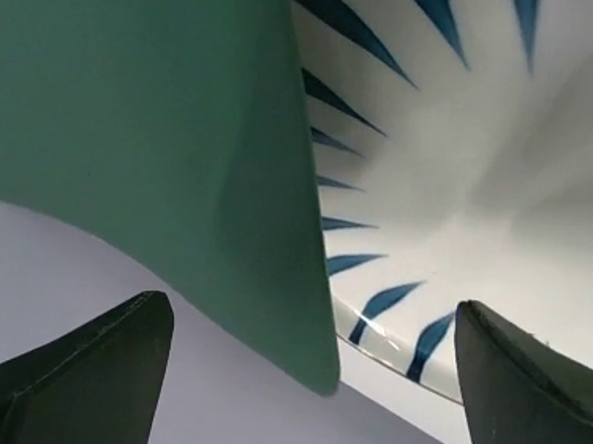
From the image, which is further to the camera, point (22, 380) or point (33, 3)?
point (33, 3)

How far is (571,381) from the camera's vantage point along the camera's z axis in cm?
8.9

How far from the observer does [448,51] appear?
132 millimetres

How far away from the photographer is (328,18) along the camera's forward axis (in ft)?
0.46

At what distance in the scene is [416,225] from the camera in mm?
186

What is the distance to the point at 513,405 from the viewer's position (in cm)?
10.0

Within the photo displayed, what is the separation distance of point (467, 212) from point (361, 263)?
0.06 metres

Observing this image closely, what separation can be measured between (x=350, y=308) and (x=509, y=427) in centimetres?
14.9

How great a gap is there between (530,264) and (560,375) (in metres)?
0.09

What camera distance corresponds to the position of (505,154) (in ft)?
0.48

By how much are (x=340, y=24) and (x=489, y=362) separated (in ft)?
0.26

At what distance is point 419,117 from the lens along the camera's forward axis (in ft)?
0.49

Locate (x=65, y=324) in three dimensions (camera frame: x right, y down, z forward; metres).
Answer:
(-0.128, 0.057, 0.350)

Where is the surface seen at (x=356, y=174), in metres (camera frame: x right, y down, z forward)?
(0.018, -0.014, 0.180)

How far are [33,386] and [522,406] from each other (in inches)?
2.91

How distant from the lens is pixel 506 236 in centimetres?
16.9

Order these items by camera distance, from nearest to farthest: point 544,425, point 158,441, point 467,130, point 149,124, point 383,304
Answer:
1. point 544,425
2. point 467,130
3. point 149,124
4. point 383,304
5. point 158,441

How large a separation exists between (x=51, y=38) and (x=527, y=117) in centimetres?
14.6

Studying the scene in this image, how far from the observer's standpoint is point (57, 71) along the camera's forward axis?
0.21m

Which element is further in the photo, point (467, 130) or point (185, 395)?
point (185, 395)

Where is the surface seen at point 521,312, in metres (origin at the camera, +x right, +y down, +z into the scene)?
(0.072, 0.029, 0.194)

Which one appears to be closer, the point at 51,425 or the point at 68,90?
the point at 51,425

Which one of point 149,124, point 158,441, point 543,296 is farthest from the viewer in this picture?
point 158,441
